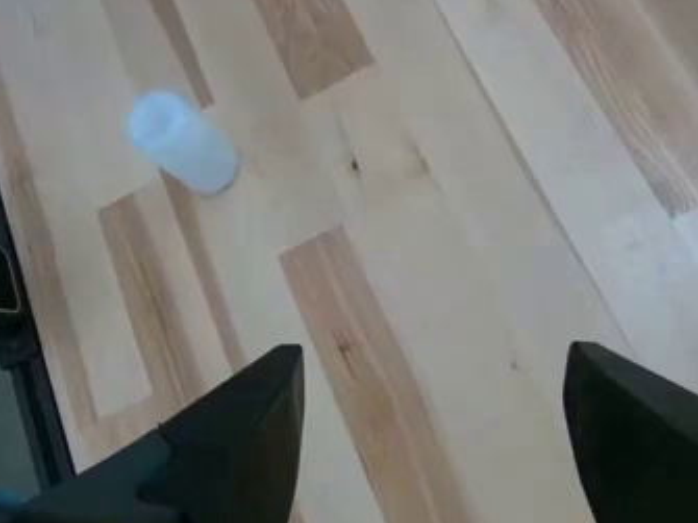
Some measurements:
the bottle located at column 180, row 138 major axis length: 0.063 meters.
the bottle located at column 180, row 138 span across: 0.031 meters.
the bottle located at column 180, row 138 distance from lens: 0.315 meters.
